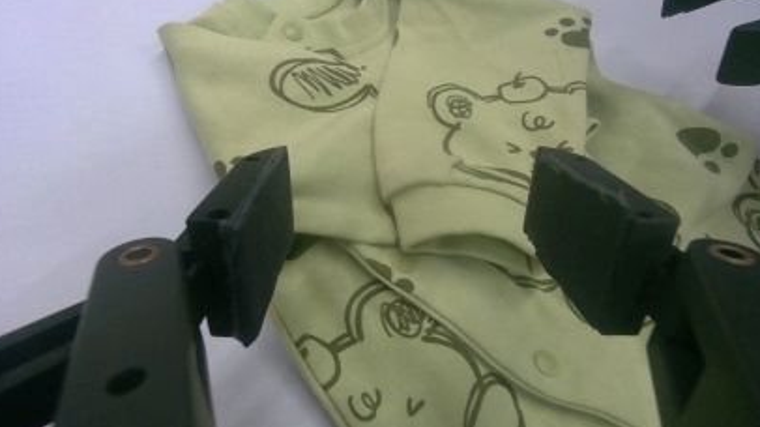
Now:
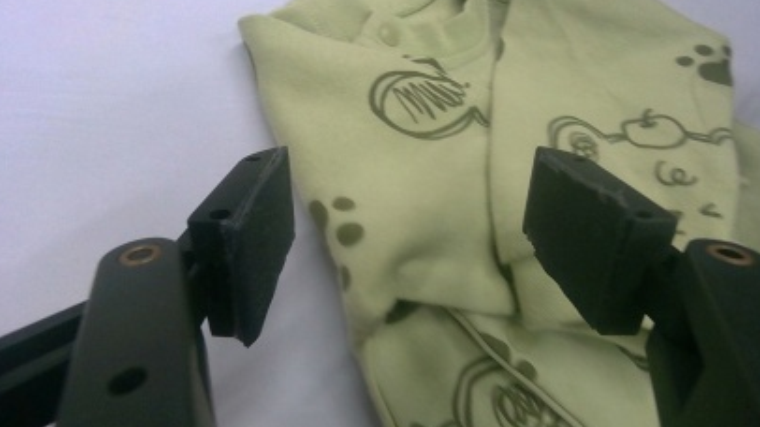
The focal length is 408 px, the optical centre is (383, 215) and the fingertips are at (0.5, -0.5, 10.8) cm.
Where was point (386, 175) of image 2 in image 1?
[282, 139]
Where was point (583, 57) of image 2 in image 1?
[466, 36]
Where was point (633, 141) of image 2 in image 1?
[506, 99]
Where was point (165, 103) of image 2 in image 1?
[97, 101]
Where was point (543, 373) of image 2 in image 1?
[421, 287]
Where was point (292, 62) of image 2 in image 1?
[203, 58]
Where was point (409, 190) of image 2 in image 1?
[300, 148]
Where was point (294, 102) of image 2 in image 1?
[205, 89]
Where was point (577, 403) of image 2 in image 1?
[452, 310]
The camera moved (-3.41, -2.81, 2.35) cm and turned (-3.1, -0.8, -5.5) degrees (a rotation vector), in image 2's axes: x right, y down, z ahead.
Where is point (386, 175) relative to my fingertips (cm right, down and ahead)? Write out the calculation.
Same point in image 1: (282, 139)
Lens distortion: small
Without the rotation = (282, 139) rotated by (3.1, 0.8, 5.5) degrees = (296, 107)
Shift in x = 296 - 386 = -90 px
Pixels from centre = 296 - 383 = -87 px
Depth = (focal length * move right - pixels from centre * move ahead) / shift = (408 * (-3.41) - (-87) * 2.35) / (-90) = (-1391.28 - (-204.45)) / (-90) = -1186.83 / (-90) = 13.2 cm
Right of the camera = (x - centre x) * depth / focal length = (386 - 383) * 13.2 / 408 = 0.1 cm
Down from the camera = (y - centre y) * depth / focal length = (175 - 215) * 13.2 / 408 = -1.3 cm
From the fingertips = (right, down, depth) - fingertips = (0.1, -1.3, 13.2) - (0.5, -0.5, 10.8) = (-0.4, -0.8, 2.4) cm
Would closing now pinch that exact spot? no
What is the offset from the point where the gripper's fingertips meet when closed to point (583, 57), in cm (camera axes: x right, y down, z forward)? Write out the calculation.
Same point in image 1: (466, 36)
Lens distortion: small
Without the rotation = (466, 36) rotated by (3.1, 0.8, 5.5) degrees = (492, 18)
Shift in x = 492 - 583 = -91 px
Pixels from centre = 492 - 383 = 109 px
Depth = (focal length * move right - pixels from centre * move ahead) / shift = (408 * (-3.41) - 109 * 2.35) / (-91) = (-1391.28 - 256.15) / (-91) = -1647.43 / (-91) = 18.1 cm
Right of the camera = (x - centre x) * depth / focal length = (583 - 383) * 18.1 / 408 = 8.9 cm
Down from the camera = (y - centre y) * depth / focal length = (57 - 215) * 18.1 / 408 = -7.0 cm
From the fingertips = (right, down, depth) - fingertips = (8.9, -7.0, 18.1) - (0.5, -0.5, 10.8) = (8.4, -6.5, 7.3) cm
Would closing now pinch that exact spot? no
